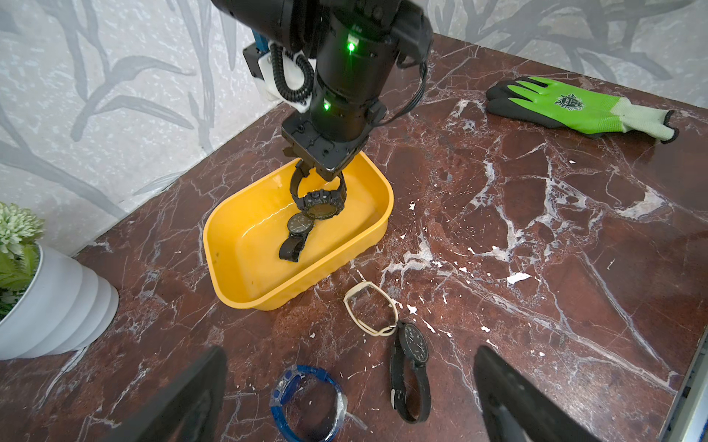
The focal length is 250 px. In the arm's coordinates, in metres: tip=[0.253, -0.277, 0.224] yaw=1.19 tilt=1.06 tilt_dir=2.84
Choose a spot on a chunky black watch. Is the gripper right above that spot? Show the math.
Chunky black watch: at (409, 347)
Spot straight below the gripper: (384, 383)
Gap right in the image ≈ 0.030 m
Gap up in the image ≈ 0.027 m
Image right, in the arm's axes = (cos(yaw), sin(yaw)) = (cos(1.19), sin(1.19)) = (0.372, 0.928)
Image up, in the arm's axes = (-sin(yaw), cos(yaw)) = (-0.928, 0.372)
Move = gap right * image right + gap up * image up = 0.030 * (0.372, 0.928) + 0.027 * (-0.928, 0.372) = (-0.014, 0.038) m
Goal = tip + move = (0.253, -0.277) + (-0.014, 0.038) = (0.239, -0.239) m
Distance to move = sqrt((-0.014)^2 + 0.038^2) = 0.040 m
Lined up (within 0.02 m)? 0.040 >= 0.02, so no
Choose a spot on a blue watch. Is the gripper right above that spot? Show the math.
Blue watch: at (288, 382)
Spot straight below the gripper: (384, 383)
Gap right in the image ≈ -0.098 m
Gap up in the image ≈ 0.001 m
Image right, in the arm's axes = (cos(yaw), sin(yaw)) = (cos(1.19), sin(1.19)) = (0.372, 0.928)
Image up, in the arm's axes = (-sin(yaw), cos(yaw)) = (-0.928, 0.372)
Move = gap right * image right + gap up * image up = -0.098 * (0.372, 0.928) + 0.001 * (-0.928, 0.372) = (-0.037, -0.091) m
Goal = tip + move = (0.253, -0.277) + (-0.037, -0.091) = (0.216, -0.368) m
Distance to move = sqrt((-0.037)^2 + (-0.091)^2) = 0.098 m
Lined up (within 0.02 m)? 0.098 >= 0.02, so no
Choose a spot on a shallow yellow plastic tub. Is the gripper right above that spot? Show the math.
Shallow yellow plastic tub: at (259, 281)
Spot straight below the gripper: (384, 383)
Gap right in the image ≈ -0.168 m
Gap up in the image ≈ 0.118 m
Image right, in the arm's axes = (cos(yaw), sin(yaw)) = (cos(1.19), sin(1.19)) = (0.372, 0.928)
Image up, in the arm's axes = (-sin(yaw), cos(yaw)) = (-0.928, 0.372)
Move = gap right * image right + gap up * image up = -0.168 * (0.372, 0.928) + 0.118 * (-0.928, 0.372) = (-0.172, -0.112) m
Goal = tip + move = (0.253, -0.277) + (-0.172, -0.112) = (0.081, -0.389) m
Distance to move = sqrt((-0.172)^2 + (-0.112)^2) = 0.205 m
Lined up (within 0.02 m)? 0.205 >= 0.02, so no
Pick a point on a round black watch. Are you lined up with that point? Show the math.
Round black watch: at (301, 224)
Spot straight below the gripper: (384, 383)
Gap right in the image ≈ -0.109 m
Gap up in the image ≈ 0.192 m
Image right, in the arm's axes = (cos(yaw), sin(yaw)) = (cos(1.19), sin(1.19)) = (0.372, 0.928)
Image up, in the arm's axes = (-sin(yaw), cos(yaw)) = (-0.928, 0.372)
Move = gap right * image right + gap up * image up = -0.109 * (0.372, 0.928) + 0.192 * (-0.928, 0.372) = (-0.219, -0.030) m
Goal = tip + move = (0.253, -0.277) + (-0.219, -0.030) = (0.034, -0.307) m
Distance to move = sqrt((-0.219)^2 + (-0.030)^2) = 0.221 m
Lined up (within 0.02 m)? 0.221 >= 0.02, so no
